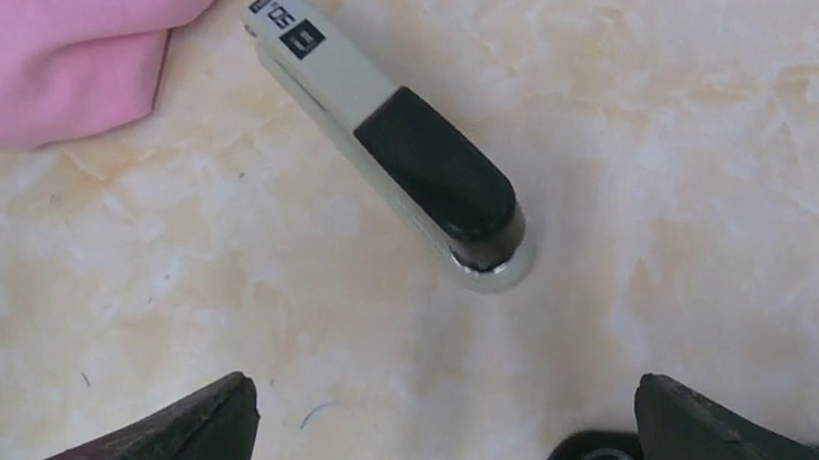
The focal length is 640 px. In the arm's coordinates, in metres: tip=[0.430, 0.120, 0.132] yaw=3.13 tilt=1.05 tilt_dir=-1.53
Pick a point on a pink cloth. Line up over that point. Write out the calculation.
Pink cloth: pixel (2, 30)
Going straight down, the gripper lands at: (481, 396)
Error right in the picture: about -0.185 m
Error up in the picture: about 0.140 m
Picture right, in the arm's axes = (cos(yaw), sin(yaw)) = (cos(3.13), sin(3.13)) = (-1.000, 0.012)
Picture up, in the arm's axes = (-sin(yaw), cos(yaw)) = (-0.012, -1.000)
Move = error right * picture right + error up * picture up = -0.185 * (-1.000, 0.012) + 0.140 * (-0.012, -1.000) = (0.183, -0.142) m
New position = tip + move = (0.430, 0.120) + (0.183, -0.142) = (0.613, -0.022) m
Distance to move = sqrt(0.183^2 + (-0.142)^2) = 0.232 m
Lined up before moving (within 0.02 m)? 0.232 >= 0.02, so no
